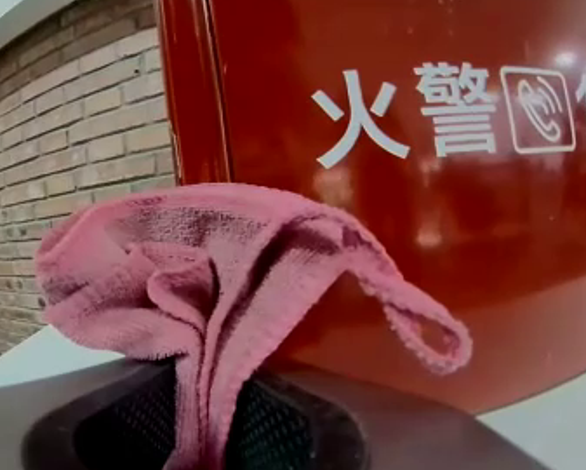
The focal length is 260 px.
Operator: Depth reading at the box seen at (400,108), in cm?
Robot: 9.7 cm.
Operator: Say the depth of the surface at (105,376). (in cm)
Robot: 6.7 cm.
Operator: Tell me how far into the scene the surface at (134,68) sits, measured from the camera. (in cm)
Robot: 45.0 cm.
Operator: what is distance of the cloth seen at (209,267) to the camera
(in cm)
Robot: 9.6 cm.
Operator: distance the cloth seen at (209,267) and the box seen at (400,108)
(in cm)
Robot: 9.5 cm.
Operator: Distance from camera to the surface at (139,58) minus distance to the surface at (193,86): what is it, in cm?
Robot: 35.6 cm.
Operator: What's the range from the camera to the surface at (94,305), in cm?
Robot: 7.6 cm.
